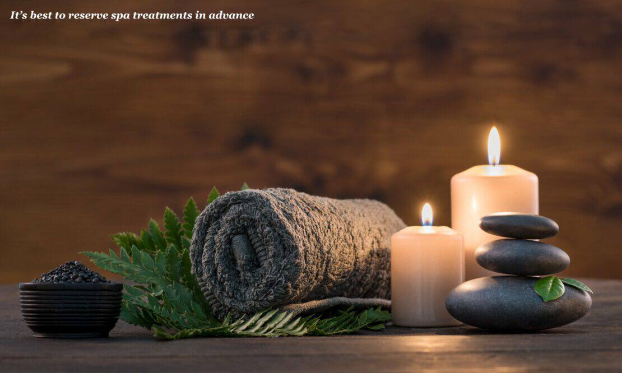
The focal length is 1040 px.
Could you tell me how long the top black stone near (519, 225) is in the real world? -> 0.065 m
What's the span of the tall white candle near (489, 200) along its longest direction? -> 0.136 m
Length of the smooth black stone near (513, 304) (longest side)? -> 0.115 m
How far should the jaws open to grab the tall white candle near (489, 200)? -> 0.082 m
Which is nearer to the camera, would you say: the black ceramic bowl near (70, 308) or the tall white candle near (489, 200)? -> the black ceramic bowl
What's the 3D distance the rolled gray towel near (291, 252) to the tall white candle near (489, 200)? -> 0.211 m
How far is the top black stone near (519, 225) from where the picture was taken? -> 0.845 m
